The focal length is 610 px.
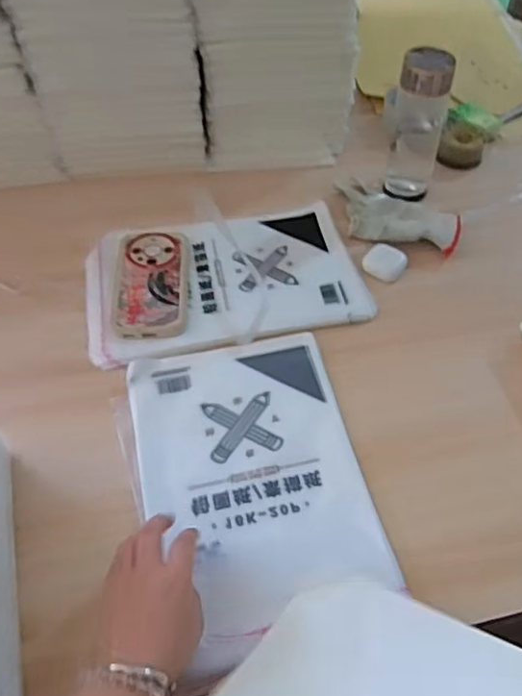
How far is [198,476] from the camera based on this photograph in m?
0.58

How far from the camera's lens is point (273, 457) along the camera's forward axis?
59.8 cm

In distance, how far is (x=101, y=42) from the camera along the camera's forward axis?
72.9 centimetres

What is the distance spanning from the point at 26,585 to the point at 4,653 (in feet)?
0.22

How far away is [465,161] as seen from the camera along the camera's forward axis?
86.8 centimetres

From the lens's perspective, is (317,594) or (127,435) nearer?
(317,594)

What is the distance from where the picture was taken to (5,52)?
2.332 feet

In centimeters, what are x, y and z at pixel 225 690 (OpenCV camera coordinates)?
(-2.4, 24.2, 42.6)

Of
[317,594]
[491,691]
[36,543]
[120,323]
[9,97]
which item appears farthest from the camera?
[9,97]

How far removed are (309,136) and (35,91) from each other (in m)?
0.36

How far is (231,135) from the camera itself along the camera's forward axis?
0.86m

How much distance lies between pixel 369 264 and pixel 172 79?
33.6 centimetres

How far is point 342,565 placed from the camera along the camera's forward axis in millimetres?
520

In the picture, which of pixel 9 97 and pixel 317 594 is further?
pixel 9 97

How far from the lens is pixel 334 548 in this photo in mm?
533

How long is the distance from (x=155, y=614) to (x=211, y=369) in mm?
283

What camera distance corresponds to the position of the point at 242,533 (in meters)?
0.55

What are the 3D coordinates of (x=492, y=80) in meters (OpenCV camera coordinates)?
(0.379, -0.433, 0.980)

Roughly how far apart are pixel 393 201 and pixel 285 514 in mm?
460

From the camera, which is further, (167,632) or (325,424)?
(325,424)

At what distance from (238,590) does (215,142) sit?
0.61 metres

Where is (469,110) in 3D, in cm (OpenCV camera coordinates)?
(31.5, -35.5, 90.4)

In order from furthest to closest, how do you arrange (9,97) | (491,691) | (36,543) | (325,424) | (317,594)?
(9,97)
(325,424)
(36,543)
(317,594)
(491,691)
